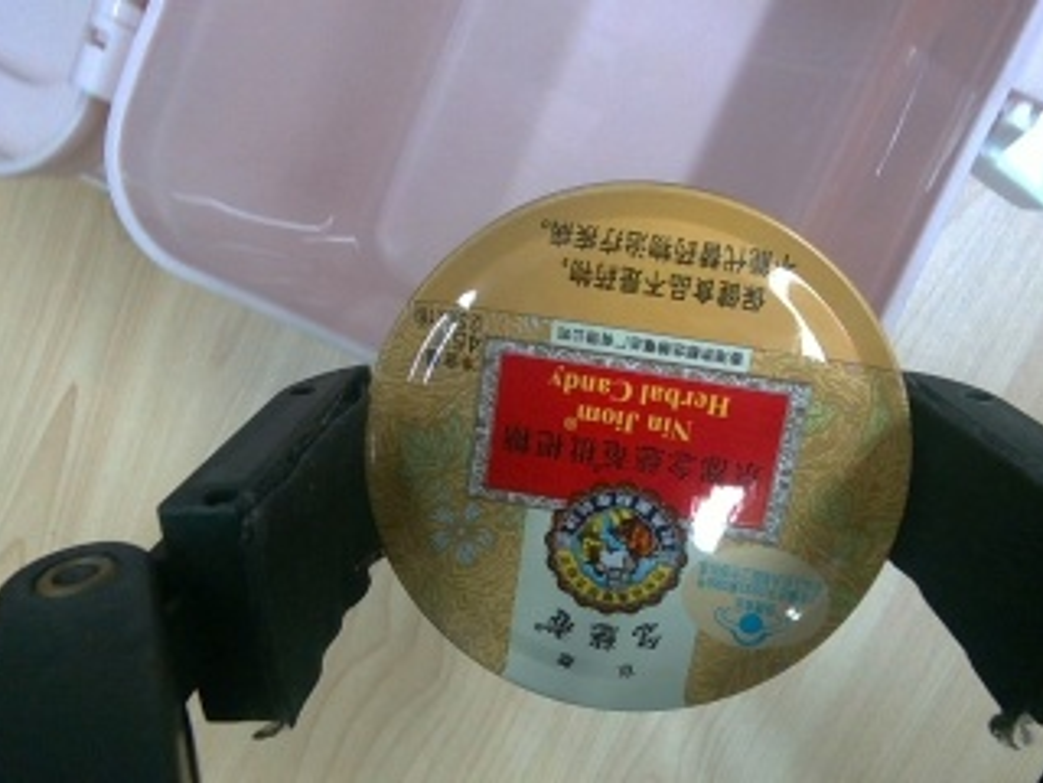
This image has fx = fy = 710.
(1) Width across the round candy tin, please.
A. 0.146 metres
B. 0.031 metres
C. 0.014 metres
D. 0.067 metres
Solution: D.
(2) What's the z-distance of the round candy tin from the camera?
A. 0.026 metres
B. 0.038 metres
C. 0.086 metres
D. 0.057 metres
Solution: C.
